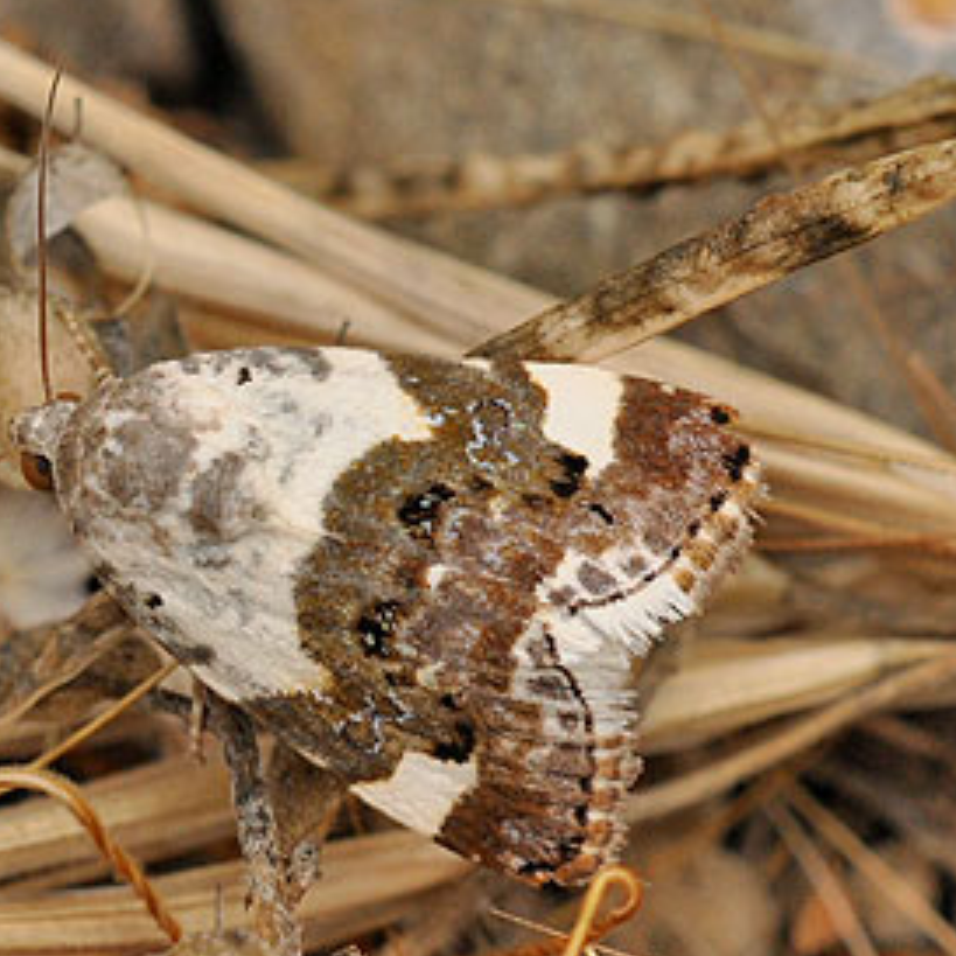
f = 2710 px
width of the moth near (x=411, y=565)? (in centimeters)
~0.8 cm

What distance separates the moth near (x=411, y=565) from the camera? (in centimeters)
~5.1 cm

